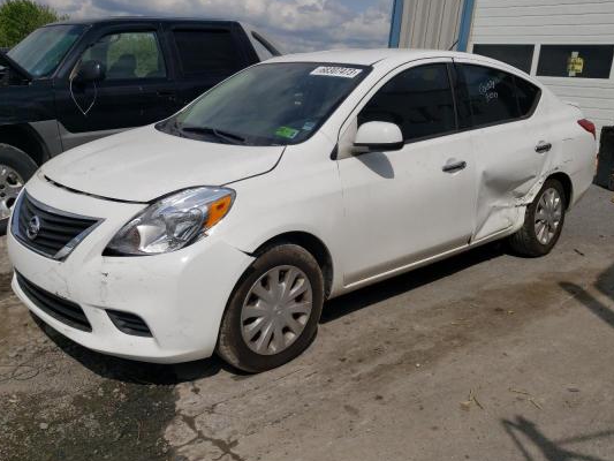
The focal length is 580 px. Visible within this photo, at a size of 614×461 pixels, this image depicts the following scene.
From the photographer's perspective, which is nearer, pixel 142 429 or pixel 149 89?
pixel 142 429

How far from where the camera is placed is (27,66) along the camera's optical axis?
5432 mm

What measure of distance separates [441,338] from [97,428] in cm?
199

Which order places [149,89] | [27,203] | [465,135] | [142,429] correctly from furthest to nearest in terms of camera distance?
[149,89] → [465,135] → [27,203] → [142,429]

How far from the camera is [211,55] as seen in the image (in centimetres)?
598

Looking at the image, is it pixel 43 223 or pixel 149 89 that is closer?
pixel 43 223

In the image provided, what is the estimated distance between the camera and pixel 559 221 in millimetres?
4936

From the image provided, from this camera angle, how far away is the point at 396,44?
1144 cm

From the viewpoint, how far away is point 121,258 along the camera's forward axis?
263cm

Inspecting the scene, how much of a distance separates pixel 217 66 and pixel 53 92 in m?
1.65

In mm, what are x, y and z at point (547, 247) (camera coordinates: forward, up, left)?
(4921, -139, -2030)

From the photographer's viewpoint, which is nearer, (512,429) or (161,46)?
(512,429)

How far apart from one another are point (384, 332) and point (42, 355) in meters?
1.98

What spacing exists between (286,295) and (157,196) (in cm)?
83

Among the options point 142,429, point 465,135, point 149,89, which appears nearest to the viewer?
point 142,429

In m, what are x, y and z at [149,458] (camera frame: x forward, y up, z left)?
(2.46, -0.95, 0.66)

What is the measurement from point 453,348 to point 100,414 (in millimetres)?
1950

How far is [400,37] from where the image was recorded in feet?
37.2

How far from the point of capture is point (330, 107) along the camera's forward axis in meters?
3.34

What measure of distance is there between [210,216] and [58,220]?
0.77 m

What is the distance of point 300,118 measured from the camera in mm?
3364

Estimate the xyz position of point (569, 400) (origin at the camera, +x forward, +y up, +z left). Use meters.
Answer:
(2.92, -0.84, -1.30)

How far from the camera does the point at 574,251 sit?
5.17 meters
